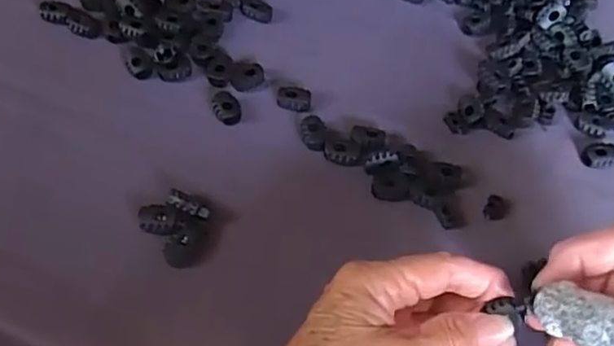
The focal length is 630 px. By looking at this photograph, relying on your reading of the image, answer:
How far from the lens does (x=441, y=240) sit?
14.59 inches

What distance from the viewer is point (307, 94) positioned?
41.5cm

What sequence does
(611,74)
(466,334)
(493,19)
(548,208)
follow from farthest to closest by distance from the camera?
(493,19) → (611,74) → (548,208) → (466,334)

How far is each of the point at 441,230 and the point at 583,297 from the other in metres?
0.120

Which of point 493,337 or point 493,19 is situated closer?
point 493,337

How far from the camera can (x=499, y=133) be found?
1.358 feet

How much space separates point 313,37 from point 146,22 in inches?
4.62

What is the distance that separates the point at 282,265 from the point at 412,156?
4.16 inches

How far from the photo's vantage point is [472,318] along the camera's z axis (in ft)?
0.925

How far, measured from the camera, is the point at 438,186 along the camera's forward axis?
14.99 inches

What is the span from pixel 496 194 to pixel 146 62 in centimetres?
24.3

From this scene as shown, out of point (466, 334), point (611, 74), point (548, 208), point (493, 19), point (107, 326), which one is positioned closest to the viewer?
point (466, 334)

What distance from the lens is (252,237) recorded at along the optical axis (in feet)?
1.253

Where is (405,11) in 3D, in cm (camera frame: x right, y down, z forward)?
(7.4, -12.2, 47.4)

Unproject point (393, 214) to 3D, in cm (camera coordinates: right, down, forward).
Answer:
(5.2, 2.5, 37.8)

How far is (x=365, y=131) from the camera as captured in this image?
0.398 m

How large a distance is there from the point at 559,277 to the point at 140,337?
222mm

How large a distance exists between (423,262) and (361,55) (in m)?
0.208

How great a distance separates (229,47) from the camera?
1.442ft

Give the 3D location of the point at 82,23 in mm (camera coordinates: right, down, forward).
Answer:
(-158, -105, 443)

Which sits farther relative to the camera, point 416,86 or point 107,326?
point 416,86

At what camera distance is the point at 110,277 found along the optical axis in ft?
1.131
